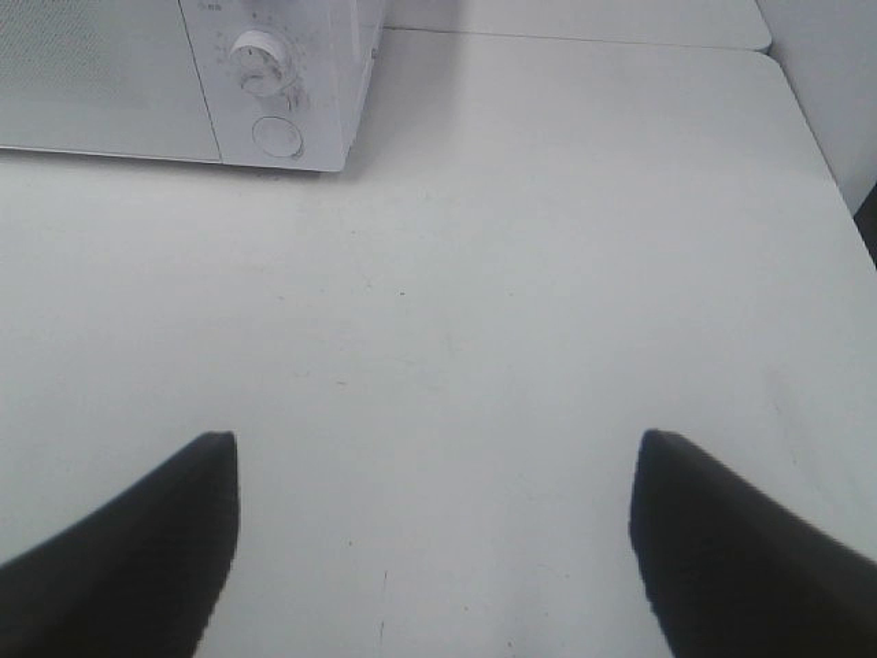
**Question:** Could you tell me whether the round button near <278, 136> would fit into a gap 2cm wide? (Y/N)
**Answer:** N

